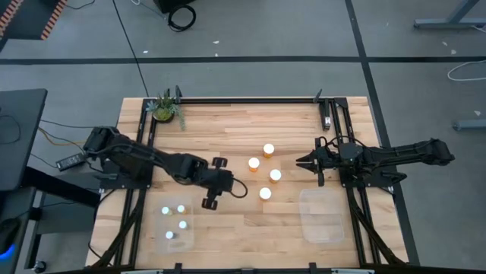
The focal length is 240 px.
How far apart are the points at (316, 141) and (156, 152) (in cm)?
58.2
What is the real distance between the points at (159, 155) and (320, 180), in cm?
54.5
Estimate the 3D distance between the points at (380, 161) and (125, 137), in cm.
81.9
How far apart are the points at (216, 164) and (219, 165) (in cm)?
1.4
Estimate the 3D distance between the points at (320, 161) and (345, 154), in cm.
12.7
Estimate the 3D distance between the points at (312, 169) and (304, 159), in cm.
4.7
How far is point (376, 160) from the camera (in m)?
0.839
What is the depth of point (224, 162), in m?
0.846
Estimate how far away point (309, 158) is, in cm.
93.7
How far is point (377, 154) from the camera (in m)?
0.847
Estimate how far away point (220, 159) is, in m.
0.852
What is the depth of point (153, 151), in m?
0.674
